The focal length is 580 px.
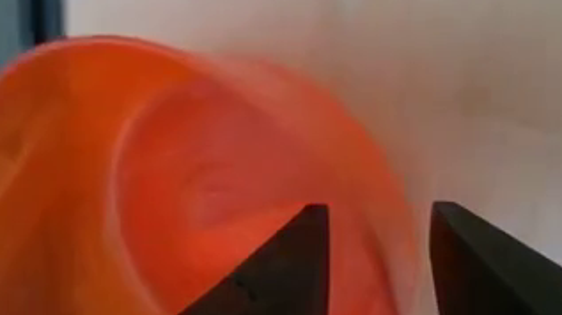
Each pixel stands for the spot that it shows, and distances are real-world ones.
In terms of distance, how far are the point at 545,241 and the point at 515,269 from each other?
0.228ft

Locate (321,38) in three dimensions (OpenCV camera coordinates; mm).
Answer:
(11, -32, 151)

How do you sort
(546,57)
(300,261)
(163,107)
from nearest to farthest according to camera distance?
(300,261) → (546,57) → (163,107)

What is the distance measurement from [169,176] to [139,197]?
0.48 inches

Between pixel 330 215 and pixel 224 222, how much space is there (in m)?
0.034

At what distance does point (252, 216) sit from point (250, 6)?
0.059 metres

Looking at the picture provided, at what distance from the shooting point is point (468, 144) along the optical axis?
0.139 m

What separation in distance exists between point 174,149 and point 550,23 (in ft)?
0.347

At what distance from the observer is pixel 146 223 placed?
18.0 centimetres

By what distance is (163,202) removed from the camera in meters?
0.177

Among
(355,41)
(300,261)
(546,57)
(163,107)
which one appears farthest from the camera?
(163,107)

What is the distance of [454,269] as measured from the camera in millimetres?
90

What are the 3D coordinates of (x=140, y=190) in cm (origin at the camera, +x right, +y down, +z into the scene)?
(-4.2, 1.0, 17.7)

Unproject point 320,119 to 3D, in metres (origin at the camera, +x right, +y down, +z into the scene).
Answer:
(0.010, -0.010, 0.149)

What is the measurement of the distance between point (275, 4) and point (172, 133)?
4.8 centimetres

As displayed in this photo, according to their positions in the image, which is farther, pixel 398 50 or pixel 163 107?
pixel 163 107

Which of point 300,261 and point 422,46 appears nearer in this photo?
point 300,261

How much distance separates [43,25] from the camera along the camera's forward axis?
0.193 metres

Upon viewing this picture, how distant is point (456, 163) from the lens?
0.466 ft

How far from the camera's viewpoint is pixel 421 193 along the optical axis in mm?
149

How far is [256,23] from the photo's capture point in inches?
6.25

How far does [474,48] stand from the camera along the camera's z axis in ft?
0.433

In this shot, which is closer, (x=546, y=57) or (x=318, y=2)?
(x=546, y=57)
